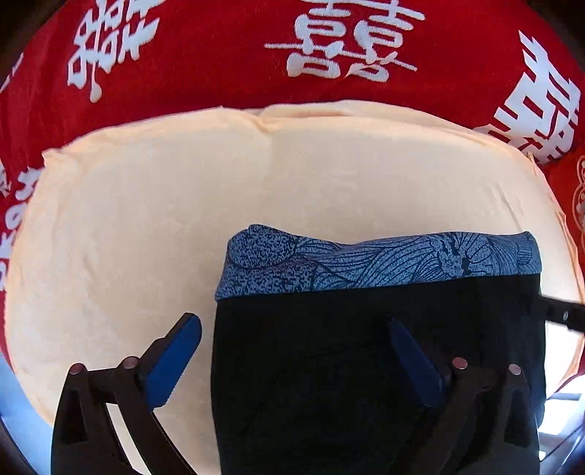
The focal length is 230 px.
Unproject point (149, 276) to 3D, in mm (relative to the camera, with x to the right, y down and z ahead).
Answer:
(-125, 22, 168)

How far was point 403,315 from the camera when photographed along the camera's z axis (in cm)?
11.1

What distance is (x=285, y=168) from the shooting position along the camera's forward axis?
8.37 inches

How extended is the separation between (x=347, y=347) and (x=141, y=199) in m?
0.227

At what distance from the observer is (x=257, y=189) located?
205 millimetres

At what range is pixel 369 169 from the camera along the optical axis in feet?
0.688

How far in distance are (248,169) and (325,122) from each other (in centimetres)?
11.2

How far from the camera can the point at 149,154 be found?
0.693 ft

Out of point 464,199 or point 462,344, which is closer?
point 462,344

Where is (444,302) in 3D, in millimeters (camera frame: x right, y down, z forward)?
(93, 31, 113)

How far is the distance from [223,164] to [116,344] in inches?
8.11

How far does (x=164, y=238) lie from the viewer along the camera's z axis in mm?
180

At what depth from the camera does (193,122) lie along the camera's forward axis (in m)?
0.232

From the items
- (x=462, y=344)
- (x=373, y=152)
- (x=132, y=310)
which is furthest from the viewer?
(x=373, y=152)

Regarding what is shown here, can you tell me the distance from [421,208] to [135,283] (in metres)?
0.278

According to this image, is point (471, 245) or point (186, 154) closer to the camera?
point (471, 245)

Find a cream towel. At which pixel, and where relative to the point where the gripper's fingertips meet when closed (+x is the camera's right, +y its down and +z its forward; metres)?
(146, 219), offset (-0.140, -0.065, 0.053)

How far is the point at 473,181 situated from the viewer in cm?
21.1
